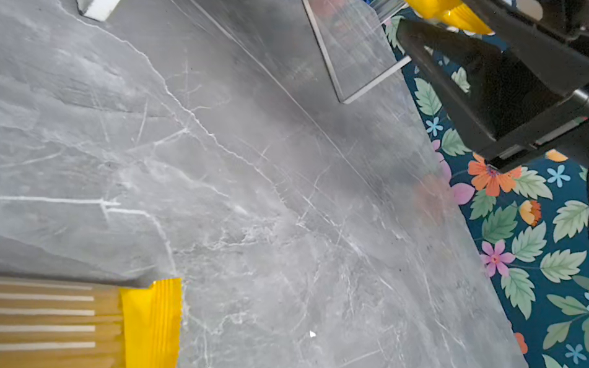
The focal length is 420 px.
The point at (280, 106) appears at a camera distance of 37.2 cm.
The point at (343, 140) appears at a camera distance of 43.8 cm.
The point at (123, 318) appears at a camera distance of 18.0 cm.
